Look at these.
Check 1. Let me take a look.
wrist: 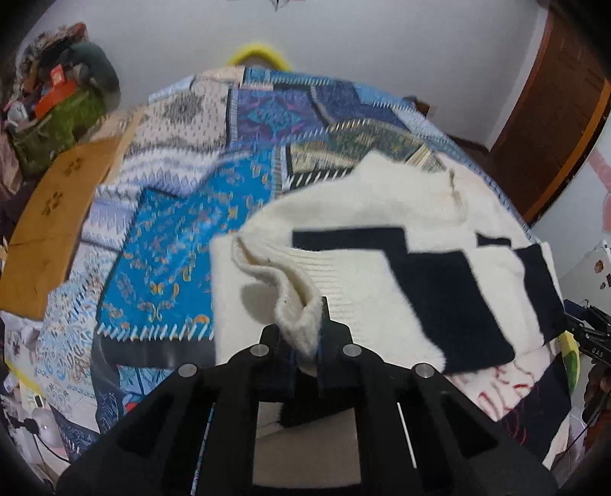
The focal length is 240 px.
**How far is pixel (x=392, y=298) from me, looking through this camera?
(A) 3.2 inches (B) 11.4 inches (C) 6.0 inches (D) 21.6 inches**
(C)

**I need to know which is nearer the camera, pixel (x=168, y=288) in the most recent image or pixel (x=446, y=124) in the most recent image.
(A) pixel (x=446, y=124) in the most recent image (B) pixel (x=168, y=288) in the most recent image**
(B)

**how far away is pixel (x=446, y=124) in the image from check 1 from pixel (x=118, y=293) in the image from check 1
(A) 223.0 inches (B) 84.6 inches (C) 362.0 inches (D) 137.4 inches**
(B)

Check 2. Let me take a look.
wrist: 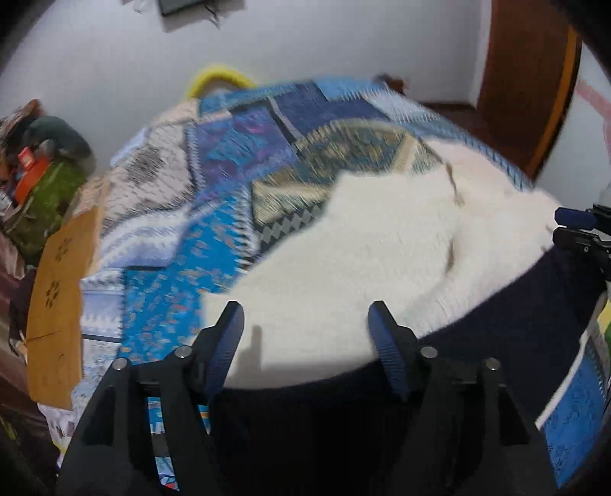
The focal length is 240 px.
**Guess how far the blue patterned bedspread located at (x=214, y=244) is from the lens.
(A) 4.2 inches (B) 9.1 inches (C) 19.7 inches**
(B)

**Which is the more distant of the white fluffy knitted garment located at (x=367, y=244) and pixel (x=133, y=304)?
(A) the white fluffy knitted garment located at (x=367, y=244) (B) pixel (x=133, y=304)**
(B)

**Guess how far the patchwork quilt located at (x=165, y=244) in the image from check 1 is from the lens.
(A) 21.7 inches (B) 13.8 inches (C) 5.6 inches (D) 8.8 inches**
(D)

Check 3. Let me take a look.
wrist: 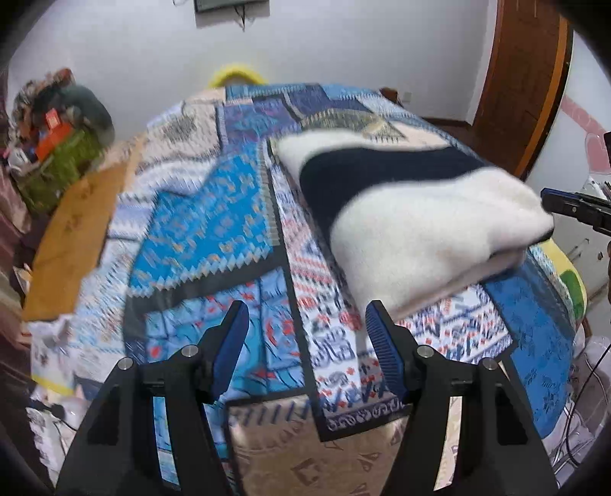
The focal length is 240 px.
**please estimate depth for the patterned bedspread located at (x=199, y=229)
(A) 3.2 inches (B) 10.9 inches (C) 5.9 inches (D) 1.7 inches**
(B)

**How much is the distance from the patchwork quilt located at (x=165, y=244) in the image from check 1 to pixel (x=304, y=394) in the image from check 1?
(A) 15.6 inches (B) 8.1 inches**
(B)

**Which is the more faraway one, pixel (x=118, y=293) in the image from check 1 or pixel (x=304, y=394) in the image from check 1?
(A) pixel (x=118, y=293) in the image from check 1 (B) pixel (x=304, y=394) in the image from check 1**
(A)

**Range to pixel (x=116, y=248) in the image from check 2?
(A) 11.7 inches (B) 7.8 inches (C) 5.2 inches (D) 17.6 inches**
(A)

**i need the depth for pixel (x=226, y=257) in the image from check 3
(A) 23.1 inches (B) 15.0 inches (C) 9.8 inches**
(C)

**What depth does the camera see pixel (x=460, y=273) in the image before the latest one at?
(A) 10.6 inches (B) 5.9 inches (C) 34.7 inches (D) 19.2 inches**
(B)

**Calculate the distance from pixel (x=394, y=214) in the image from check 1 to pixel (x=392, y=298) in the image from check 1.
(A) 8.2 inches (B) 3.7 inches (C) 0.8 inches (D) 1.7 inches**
(B)

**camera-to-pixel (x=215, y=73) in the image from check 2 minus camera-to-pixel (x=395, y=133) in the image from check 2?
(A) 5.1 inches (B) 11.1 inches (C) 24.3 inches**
(C)

